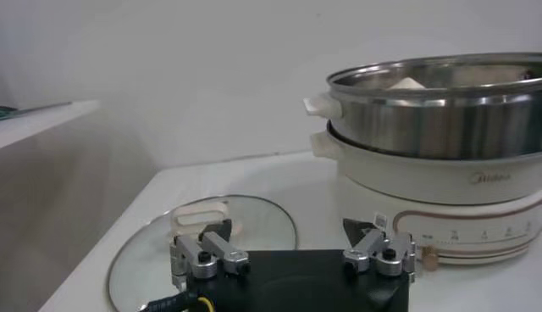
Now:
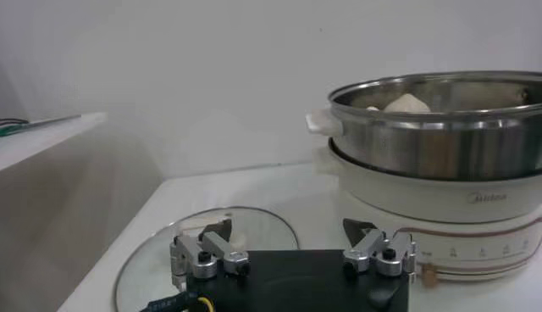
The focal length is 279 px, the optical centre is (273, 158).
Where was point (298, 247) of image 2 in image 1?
[296, 238]
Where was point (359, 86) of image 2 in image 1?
[358, 70]
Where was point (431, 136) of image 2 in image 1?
[432, 114]
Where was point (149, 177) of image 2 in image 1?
[144, 167]
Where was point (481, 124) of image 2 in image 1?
[484, 100]
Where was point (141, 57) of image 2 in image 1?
[135, 43]
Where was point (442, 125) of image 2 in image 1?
[444, 101]
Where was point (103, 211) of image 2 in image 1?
[98, 202]
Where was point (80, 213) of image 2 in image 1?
[75, 204]
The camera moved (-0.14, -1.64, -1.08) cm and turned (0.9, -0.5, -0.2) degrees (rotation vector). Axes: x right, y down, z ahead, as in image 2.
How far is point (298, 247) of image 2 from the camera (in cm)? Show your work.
In image 1: (296, 238)
Lens distortion: small
Without the rotation = (296, 238) rotated by (-0.9, 0.5, 0.2) degrees = (298, 243)
Shift in y = 243 - 247 = -4 px, too small to triangulate
Estimated depth ≈ 44.5 cm
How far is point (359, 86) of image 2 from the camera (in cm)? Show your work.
In image 1: (358, 70)
Lens distortion: small
Without the rotation = (358, 70) rotated by (-0.9, 0.5, 0.2) degrees = (361, 75)
Shift in y = 75 - 86 = -11 px
Pixels from centre = 75 - 158 = -83 px
Depth = (focal length × move down - pixels from centre × move ahead) / shift = (279 × (-1.64) - (-83) × (-1.08)) / (-11) = (-457.56 - 89.64) / (-11) = -547.2 / (-11) = 49.7 cm
